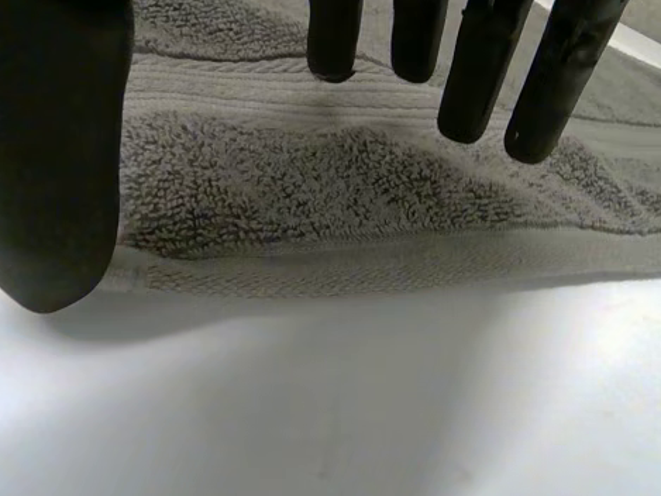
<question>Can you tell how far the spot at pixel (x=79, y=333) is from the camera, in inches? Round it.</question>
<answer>4 in</answer>
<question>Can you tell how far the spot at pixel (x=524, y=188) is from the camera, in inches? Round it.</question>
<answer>7 in</answer>
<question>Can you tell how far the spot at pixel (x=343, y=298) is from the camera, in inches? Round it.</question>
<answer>5 in</answer>
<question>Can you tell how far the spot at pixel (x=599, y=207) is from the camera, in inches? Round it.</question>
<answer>8 in</answer>
